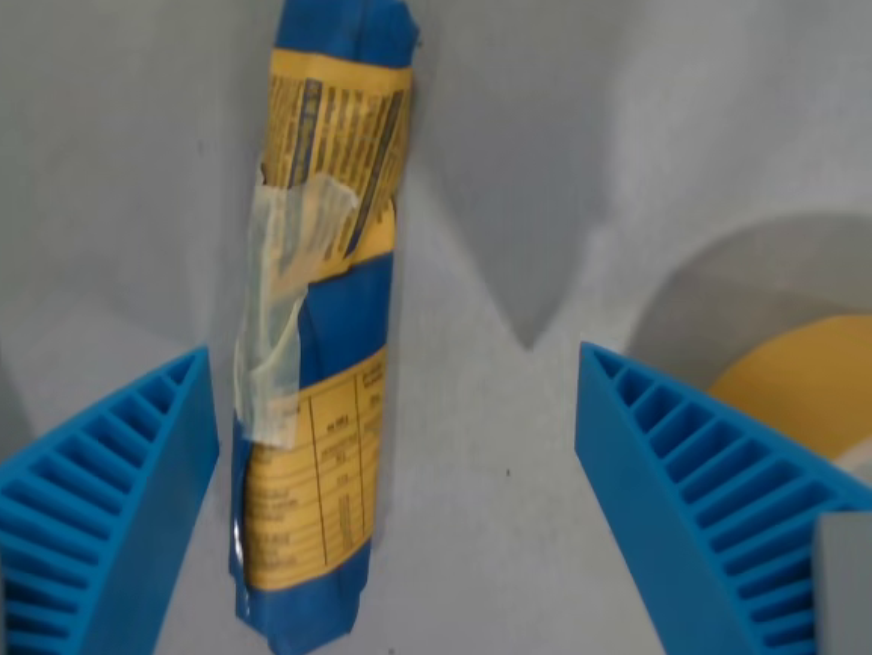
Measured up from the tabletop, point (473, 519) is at 0.0 inches.
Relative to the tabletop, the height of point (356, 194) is 1.2 inches.
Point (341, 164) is 1.3 inches above the tabletop.
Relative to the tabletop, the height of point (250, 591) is 1.4 inches.
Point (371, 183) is 1.1 inches above the tabletop.
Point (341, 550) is 1.0 inches above the tabletop.
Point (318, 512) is 1.2 inches above the tabletop.
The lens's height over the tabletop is 8.3 inches.
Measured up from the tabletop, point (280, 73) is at 1.0 inches.
